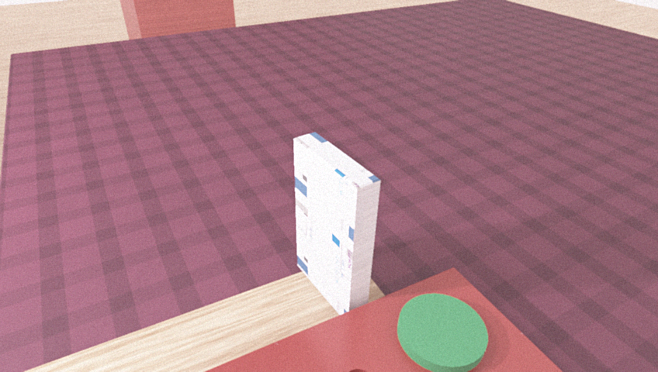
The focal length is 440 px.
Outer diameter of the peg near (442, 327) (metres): 0.046
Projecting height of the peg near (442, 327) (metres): 0.006
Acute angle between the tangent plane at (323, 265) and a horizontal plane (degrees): 90
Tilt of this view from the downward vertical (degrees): 55
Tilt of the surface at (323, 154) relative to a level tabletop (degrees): 1
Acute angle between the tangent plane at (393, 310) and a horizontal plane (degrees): 0
